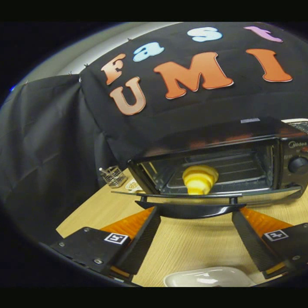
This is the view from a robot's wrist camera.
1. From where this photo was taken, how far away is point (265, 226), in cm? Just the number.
5.1
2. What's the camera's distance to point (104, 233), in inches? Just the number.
2.9
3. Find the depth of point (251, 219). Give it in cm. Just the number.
7.2
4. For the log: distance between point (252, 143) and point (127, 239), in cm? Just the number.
20.5
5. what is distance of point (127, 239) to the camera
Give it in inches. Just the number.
2.8
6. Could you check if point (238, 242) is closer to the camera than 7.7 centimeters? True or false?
False.
